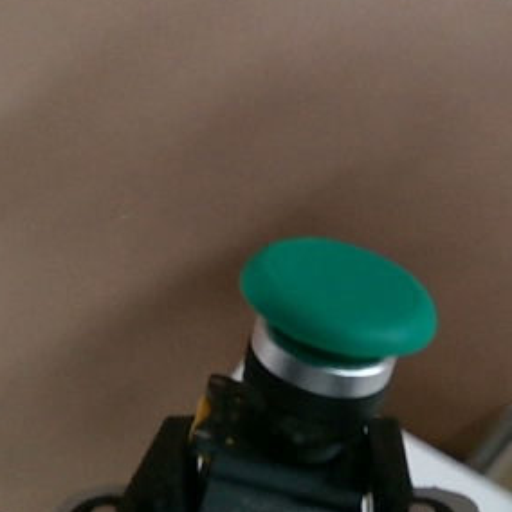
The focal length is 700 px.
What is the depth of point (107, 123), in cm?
33.8
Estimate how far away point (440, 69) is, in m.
0.322
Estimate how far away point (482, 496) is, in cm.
26.4
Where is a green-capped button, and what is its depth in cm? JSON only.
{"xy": [332, 294], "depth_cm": 13.7}
